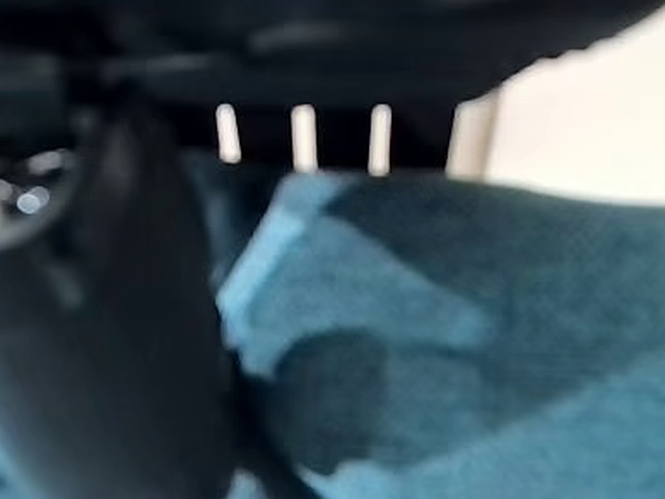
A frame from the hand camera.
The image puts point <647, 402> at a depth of 87 millimetres.
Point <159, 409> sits 77 millimetres from the camera.
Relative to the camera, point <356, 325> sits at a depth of 93 millimetres.
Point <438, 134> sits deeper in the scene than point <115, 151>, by 35 millimetres.
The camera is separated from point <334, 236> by 96 millimetres.
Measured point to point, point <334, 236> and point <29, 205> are 49 millimetres apart.
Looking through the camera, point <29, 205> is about 64 millimetres away.
